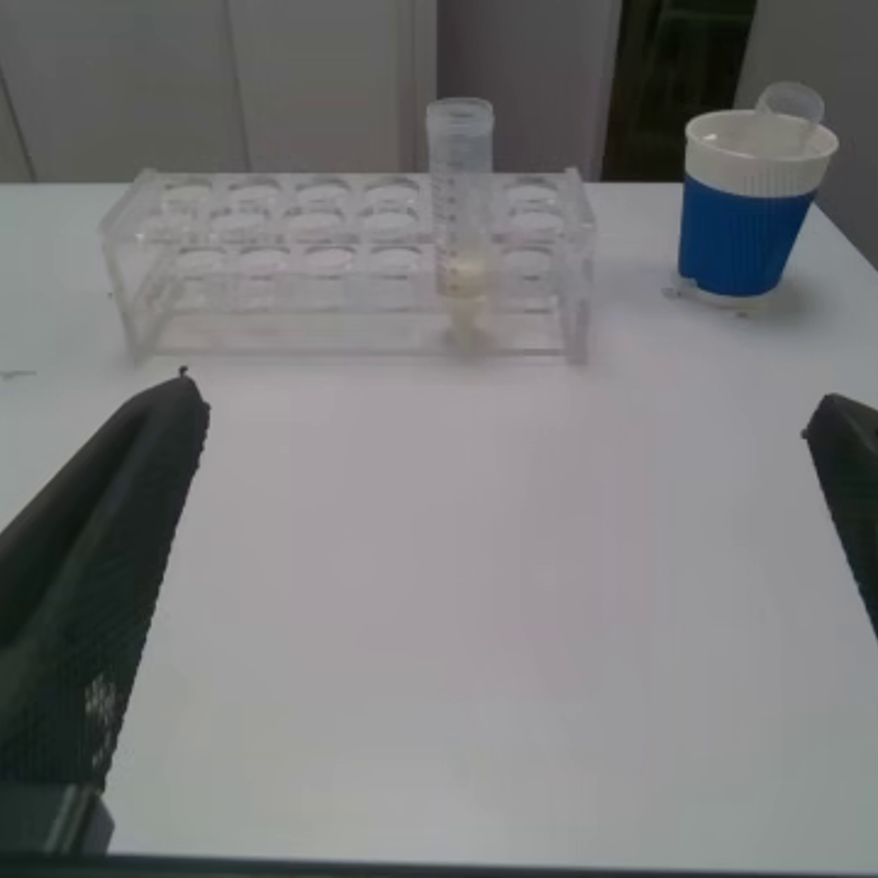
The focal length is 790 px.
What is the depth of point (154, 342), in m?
0.423
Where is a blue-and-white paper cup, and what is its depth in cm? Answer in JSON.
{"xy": [757, 154], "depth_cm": 43.3}
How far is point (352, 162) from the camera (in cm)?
117.7
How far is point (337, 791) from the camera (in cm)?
23.7
